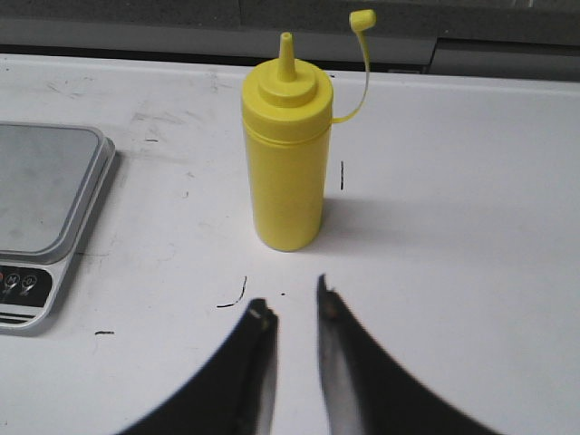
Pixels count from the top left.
Does the scale at (55, 167) lie within pixel columns width / 2 to width? no
Which side edge of the image, right or left, would the scale at (55, 167) reach first if pushed sideways along the shortest route out? left
